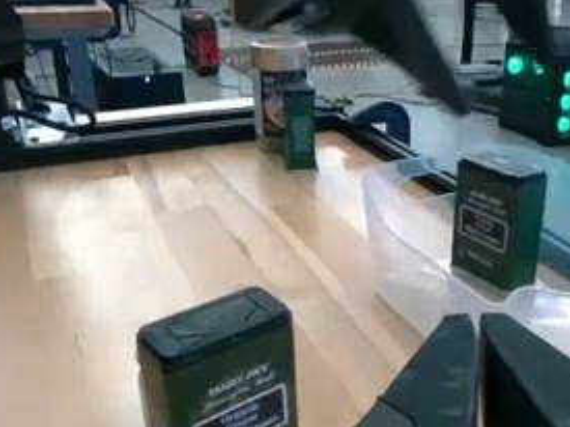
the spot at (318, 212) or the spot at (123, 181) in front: spot at (318, 212)
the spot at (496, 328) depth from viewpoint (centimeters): 9.4
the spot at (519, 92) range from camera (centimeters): 355.1
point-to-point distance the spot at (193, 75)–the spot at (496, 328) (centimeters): 457.5
